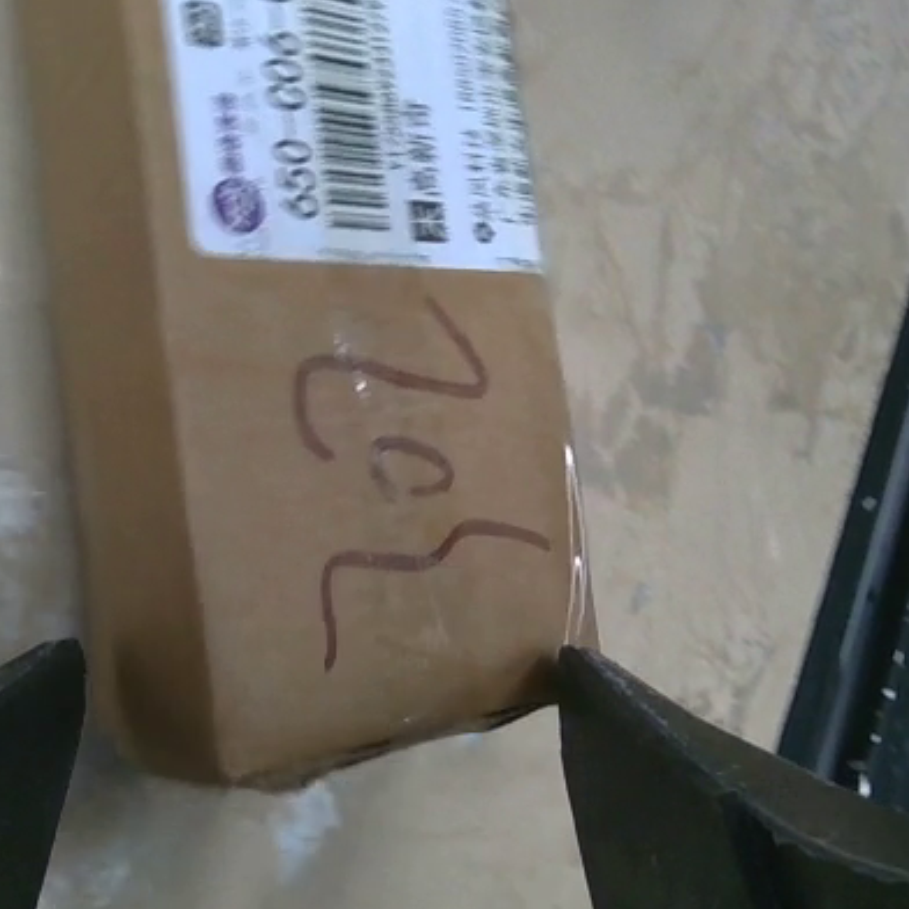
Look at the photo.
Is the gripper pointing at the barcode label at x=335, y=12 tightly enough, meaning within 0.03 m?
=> no
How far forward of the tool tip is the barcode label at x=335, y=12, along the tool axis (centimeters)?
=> 7.5
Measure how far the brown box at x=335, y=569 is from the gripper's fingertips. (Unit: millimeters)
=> 23
